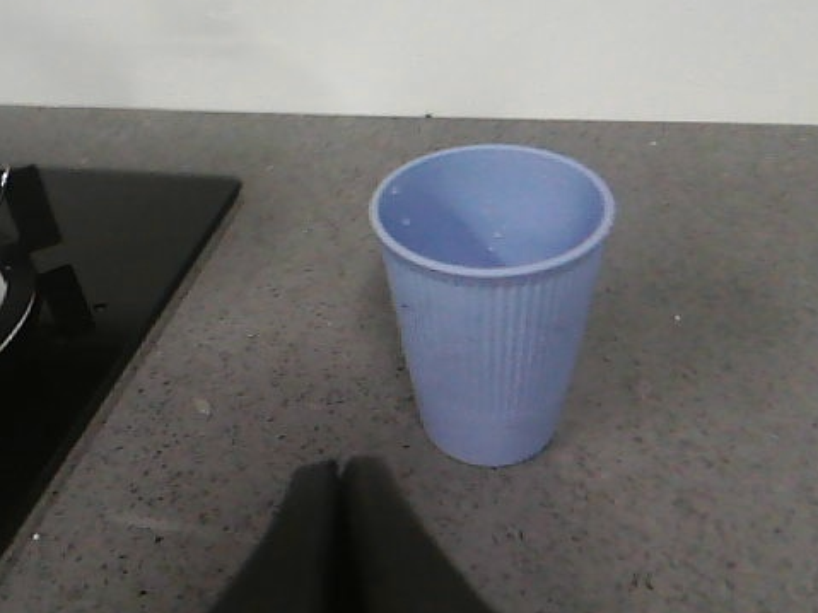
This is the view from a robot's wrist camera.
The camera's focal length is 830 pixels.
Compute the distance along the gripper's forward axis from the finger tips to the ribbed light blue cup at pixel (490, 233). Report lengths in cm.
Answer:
Roughly 21.9 cm ahead of the tips.
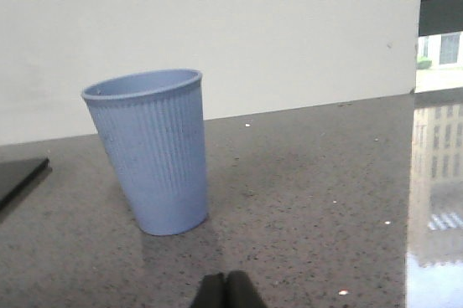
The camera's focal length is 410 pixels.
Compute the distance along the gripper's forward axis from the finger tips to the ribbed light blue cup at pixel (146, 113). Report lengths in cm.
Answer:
Roughly 15.5 cm ahead of the tips.
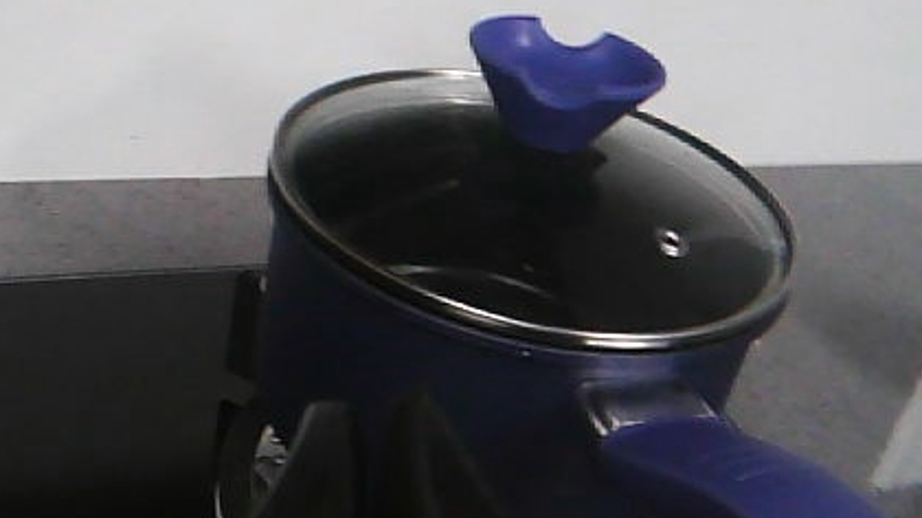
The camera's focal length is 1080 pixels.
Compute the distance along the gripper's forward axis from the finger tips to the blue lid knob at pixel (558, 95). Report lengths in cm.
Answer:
Roughly 20.4 cm ahead of the tips.
